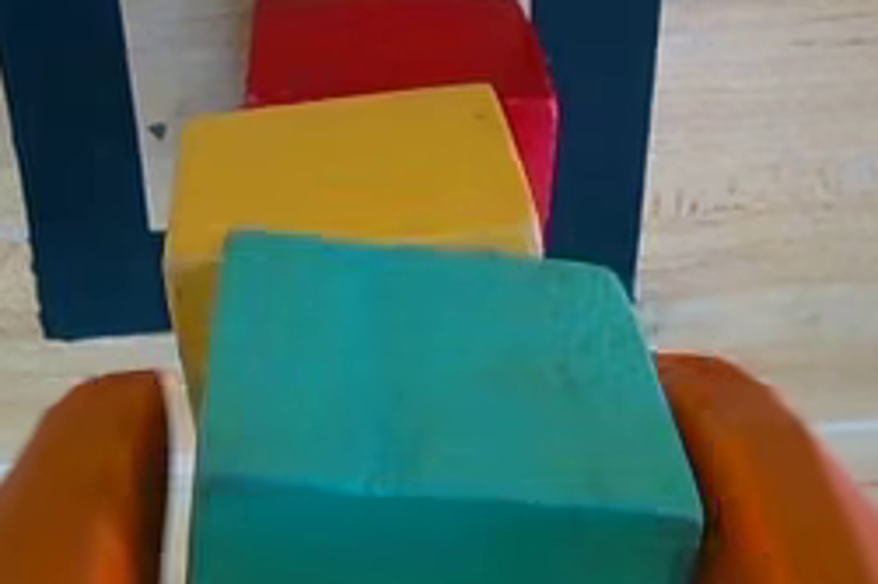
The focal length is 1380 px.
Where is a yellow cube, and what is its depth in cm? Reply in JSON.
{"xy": [411, 169], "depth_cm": 15.4}
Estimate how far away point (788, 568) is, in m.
0.102
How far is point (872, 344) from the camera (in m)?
0.244
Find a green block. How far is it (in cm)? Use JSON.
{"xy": [442, 512], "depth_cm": 10.7}
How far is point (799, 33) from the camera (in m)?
0.212
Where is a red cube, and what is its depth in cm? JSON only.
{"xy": [316, 47], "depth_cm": 19.2}
